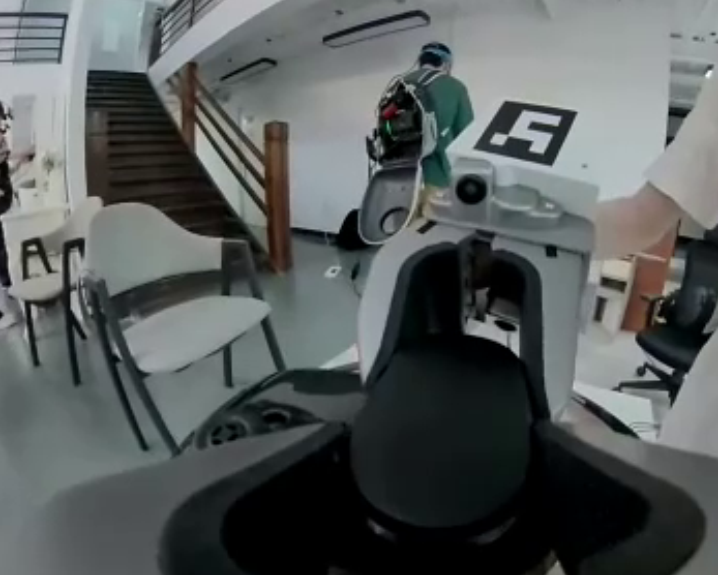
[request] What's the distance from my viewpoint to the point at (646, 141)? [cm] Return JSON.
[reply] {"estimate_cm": 165}
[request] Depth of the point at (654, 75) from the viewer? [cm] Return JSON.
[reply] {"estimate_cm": 144}
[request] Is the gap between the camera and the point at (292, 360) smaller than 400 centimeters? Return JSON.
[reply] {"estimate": true}
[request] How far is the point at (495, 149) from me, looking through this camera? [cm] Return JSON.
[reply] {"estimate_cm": 16}
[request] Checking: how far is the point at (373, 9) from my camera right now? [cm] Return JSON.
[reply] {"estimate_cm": 244}
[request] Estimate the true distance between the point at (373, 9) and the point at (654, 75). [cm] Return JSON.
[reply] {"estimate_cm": 262}
